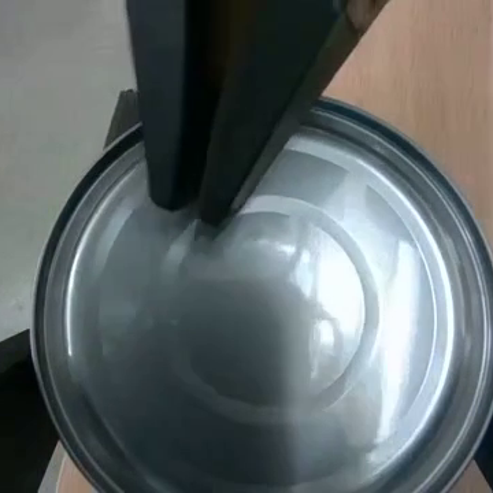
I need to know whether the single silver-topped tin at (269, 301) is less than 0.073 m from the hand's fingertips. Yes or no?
Yes
